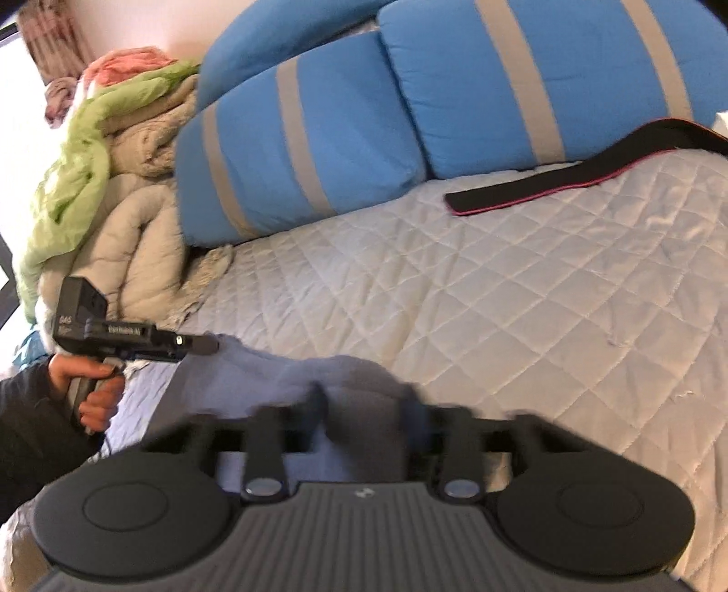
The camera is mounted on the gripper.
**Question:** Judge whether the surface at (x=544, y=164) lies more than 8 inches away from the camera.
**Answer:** Yes.

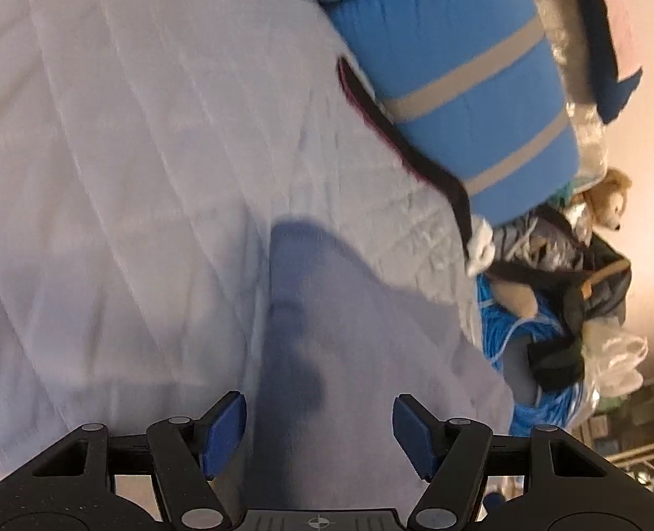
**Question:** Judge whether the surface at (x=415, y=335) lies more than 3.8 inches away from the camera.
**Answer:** Yes.

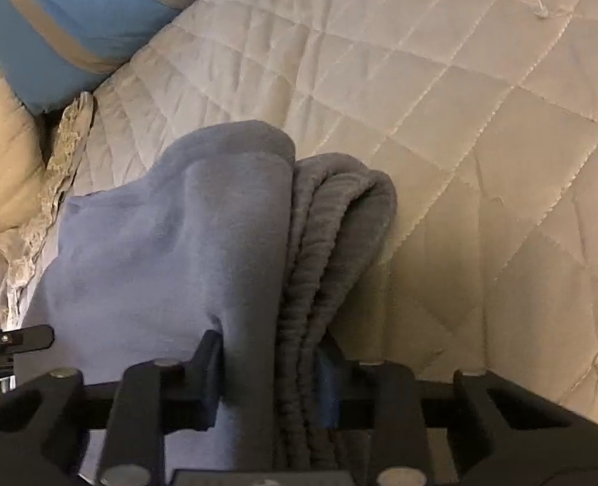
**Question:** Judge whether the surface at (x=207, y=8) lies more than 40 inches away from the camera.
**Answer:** No.

